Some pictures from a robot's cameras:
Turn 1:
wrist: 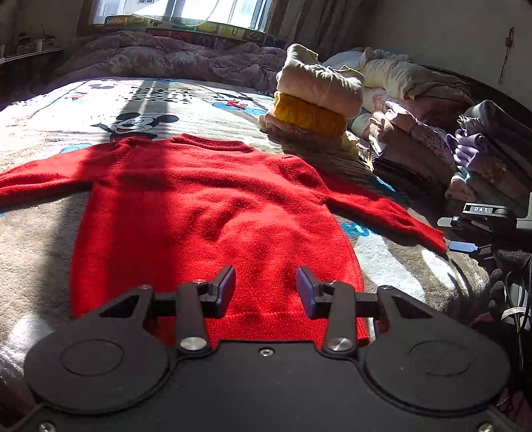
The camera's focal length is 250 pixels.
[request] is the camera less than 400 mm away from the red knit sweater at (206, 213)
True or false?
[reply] true
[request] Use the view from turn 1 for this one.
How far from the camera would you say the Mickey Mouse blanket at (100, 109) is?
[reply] 516 mm
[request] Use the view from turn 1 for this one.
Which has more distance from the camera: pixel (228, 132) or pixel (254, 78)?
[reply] pixel (254, 78)
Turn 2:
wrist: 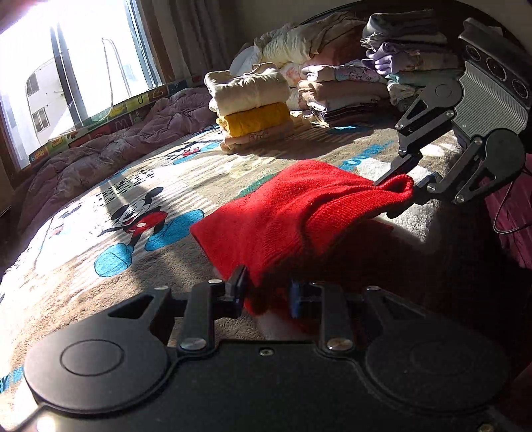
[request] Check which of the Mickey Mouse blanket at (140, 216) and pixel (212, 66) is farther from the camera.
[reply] pixel (212, 66)
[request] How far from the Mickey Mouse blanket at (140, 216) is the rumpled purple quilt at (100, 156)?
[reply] 1176 mm
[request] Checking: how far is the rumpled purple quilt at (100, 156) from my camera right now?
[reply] 1275 mm
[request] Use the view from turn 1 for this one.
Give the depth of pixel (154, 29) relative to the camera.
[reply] 1223 mm
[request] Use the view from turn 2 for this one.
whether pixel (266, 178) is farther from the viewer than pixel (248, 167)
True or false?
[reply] false
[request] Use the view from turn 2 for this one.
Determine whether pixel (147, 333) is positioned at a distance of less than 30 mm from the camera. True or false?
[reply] false
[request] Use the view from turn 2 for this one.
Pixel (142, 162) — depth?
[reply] 1111 mm
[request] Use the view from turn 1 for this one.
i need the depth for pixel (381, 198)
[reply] 429 mm
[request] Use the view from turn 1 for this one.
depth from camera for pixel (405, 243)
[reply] 340 mm
